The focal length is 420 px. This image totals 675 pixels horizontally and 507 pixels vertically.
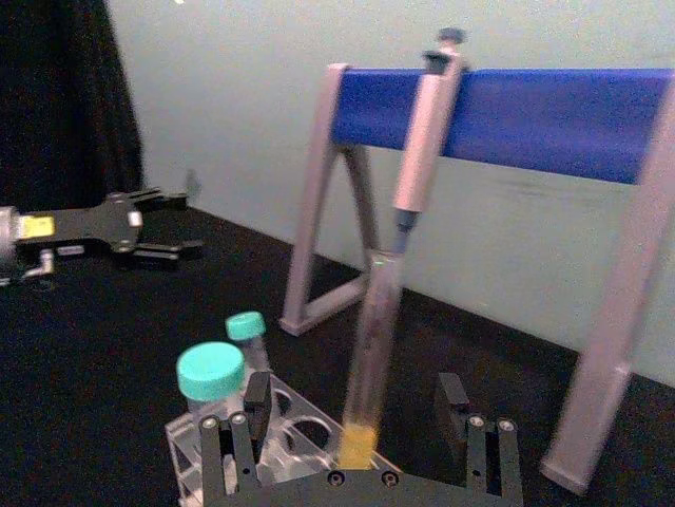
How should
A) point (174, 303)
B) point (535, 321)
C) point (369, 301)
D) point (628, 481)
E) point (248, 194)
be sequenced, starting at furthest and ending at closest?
1. point (248, 194)
2. point (174, 303)
3. point (535, 321)
4. point (628, 481)
5. point (369, 301)

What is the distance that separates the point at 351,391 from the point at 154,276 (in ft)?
1.488

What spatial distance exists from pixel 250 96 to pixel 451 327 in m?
0.471

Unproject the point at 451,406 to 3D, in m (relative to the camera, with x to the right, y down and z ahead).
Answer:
(0.041, 0.053, 0.144)

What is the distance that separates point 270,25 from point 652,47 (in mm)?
460

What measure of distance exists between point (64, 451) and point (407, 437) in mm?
265

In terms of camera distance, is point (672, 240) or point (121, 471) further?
point (672, 240)

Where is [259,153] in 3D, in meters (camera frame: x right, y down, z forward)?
(-0.125, -0.167, 0.693)

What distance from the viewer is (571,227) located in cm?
40.6

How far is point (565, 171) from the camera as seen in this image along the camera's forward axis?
0.911 ft

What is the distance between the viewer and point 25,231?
0.354 m

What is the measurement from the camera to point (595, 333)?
0.270 meters

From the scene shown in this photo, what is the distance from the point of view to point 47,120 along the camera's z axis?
867 millimetres

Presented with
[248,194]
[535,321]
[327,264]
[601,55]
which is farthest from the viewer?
[248,194]

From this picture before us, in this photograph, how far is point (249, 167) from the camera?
0.721m

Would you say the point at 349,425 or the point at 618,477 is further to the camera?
the point at 618,477

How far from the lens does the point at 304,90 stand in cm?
58.5

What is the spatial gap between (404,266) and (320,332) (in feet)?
0.518

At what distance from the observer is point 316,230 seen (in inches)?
17.17

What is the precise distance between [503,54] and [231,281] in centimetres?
42.2

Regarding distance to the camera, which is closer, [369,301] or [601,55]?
[369,301]

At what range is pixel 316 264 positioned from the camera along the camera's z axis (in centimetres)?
62.9

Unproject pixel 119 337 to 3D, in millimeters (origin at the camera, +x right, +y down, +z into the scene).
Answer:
(-235, 91, 451)
